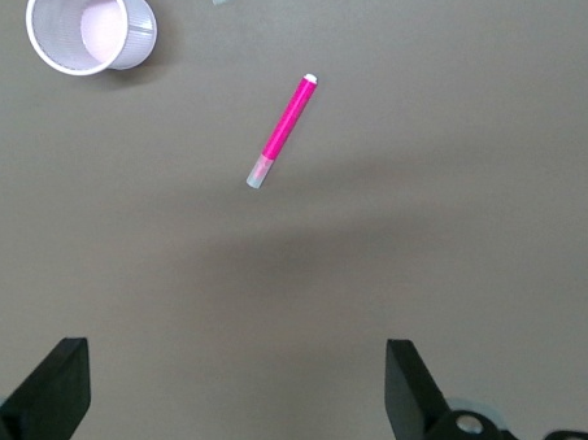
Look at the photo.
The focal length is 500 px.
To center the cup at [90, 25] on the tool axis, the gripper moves 16.6 centimeters to the left and 16.4 centimeters up.
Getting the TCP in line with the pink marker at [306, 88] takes 4.5 centimeters to the right and 10.3 centimeters up.
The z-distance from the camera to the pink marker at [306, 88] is 50.6 centimeters.
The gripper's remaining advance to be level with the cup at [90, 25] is 33.7 centimeters.
